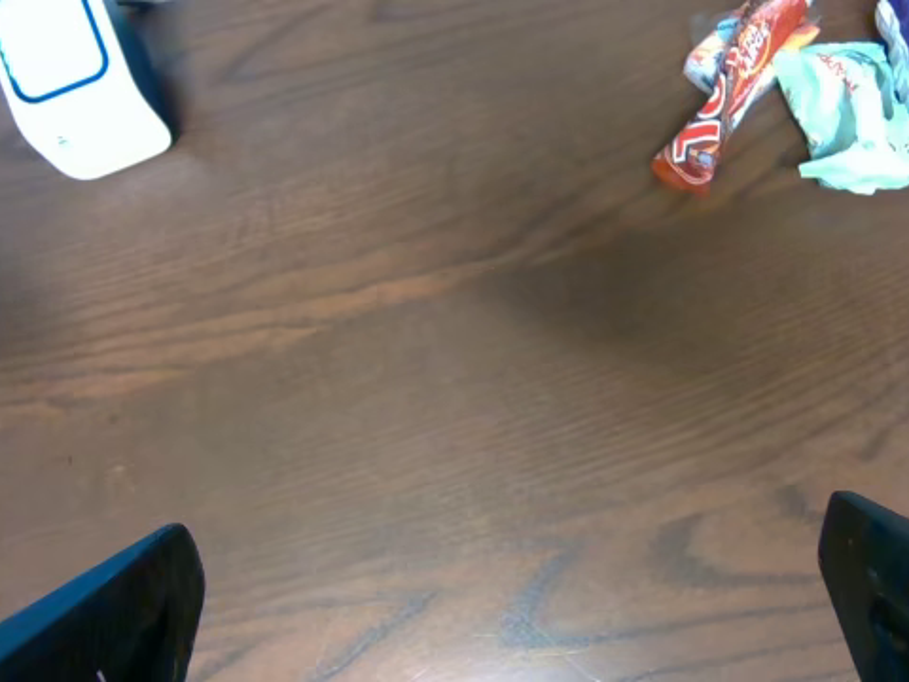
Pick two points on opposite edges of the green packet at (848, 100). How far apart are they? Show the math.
Real span ~ 10.0 cm
Edges: (835, 44), (871, 191)
Span in pixels = sqrt((871 - 835)**2 + (191 - 44)**2) = 151 px
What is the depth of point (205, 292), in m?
0.44
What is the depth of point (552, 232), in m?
0.42
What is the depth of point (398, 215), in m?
0.44
